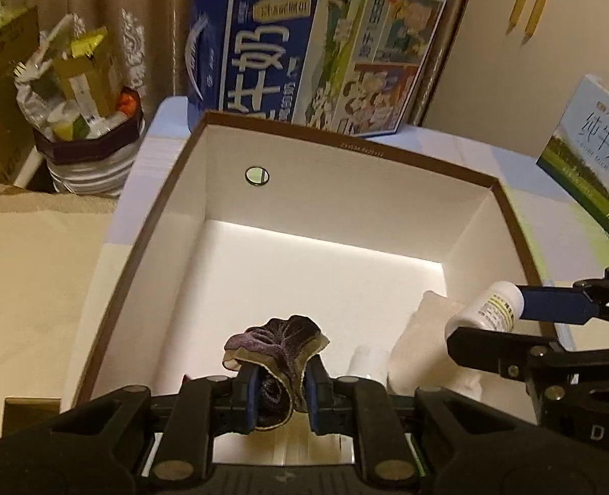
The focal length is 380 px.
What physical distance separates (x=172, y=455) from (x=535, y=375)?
0.119m

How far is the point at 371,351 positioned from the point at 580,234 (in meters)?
0.454

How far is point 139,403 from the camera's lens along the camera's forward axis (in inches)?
3.04

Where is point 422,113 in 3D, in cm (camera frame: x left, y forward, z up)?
(-48.0, 141.3, 54.6)

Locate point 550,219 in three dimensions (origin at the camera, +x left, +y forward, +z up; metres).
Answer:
(-0.370, 0.480, 0.047)

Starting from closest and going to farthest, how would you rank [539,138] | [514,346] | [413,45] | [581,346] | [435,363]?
1. [514,346]
2. [435,363]
3. [581,346]
4. [413,45]
5. [539,138]

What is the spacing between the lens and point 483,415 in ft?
0.244

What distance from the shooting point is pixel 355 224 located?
339 millimetres

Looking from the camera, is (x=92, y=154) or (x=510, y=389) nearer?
(x=510, y=389)

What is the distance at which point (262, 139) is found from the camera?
10.97 inches

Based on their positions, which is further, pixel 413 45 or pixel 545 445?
pixel 413 45

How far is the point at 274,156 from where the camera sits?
290mm

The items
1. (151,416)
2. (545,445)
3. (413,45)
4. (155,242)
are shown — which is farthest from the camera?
(413,45)

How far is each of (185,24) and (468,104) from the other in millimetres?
1023

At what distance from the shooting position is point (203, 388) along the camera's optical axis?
3.56 inches

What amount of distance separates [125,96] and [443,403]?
1055mm

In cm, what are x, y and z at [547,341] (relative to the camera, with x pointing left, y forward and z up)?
(-9.3, 11.9, -3.4)

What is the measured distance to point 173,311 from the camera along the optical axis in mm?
273

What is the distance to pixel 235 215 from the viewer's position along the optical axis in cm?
34.1

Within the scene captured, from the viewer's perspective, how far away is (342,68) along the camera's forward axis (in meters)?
0.384

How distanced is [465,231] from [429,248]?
41 mm

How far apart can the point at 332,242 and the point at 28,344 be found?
514 millimetres

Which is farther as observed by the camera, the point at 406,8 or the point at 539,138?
the point at 539,138
